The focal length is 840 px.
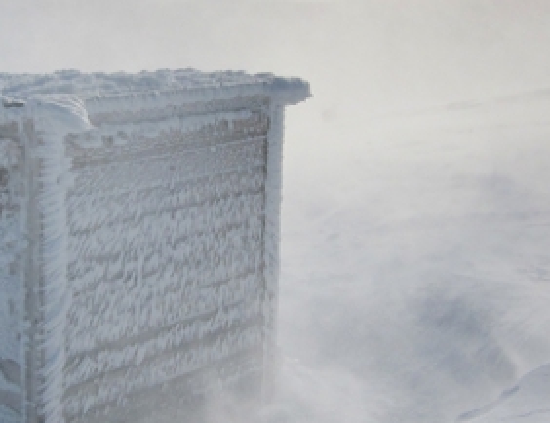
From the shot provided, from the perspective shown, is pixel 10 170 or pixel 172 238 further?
pixel 172 238

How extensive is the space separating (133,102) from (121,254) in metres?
1.22

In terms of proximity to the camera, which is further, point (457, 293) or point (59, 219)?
point (457, 293)

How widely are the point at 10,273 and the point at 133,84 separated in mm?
1972

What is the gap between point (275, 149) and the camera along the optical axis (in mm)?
7903

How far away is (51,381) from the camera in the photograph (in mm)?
6242

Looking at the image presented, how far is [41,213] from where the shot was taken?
5.90 m

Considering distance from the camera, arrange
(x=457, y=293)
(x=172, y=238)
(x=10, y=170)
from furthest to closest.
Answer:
(x=457, y=293), (x=172, y=238), (x=10, y=170)

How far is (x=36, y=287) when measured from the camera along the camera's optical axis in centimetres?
603

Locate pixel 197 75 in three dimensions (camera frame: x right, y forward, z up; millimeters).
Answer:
(-739, 7922, 1309)

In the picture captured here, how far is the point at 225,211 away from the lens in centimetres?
755

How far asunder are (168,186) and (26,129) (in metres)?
1.50

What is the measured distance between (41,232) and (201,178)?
5.58ft

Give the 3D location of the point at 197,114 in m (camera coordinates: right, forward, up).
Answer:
(-0.65, 7.00, 0.82)

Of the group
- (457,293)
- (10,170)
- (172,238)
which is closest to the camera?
(10,170)

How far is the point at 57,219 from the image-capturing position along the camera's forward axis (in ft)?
19.7

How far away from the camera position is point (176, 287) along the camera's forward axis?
7203 mm

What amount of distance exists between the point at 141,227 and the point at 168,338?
106cm

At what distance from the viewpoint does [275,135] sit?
26.0 feet

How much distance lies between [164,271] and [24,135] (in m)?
1.85

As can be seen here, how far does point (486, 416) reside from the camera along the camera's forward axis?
7439mm

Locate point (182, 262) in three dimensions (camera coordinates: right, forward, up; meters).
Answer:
(-0.79, 7.21, -0.42)
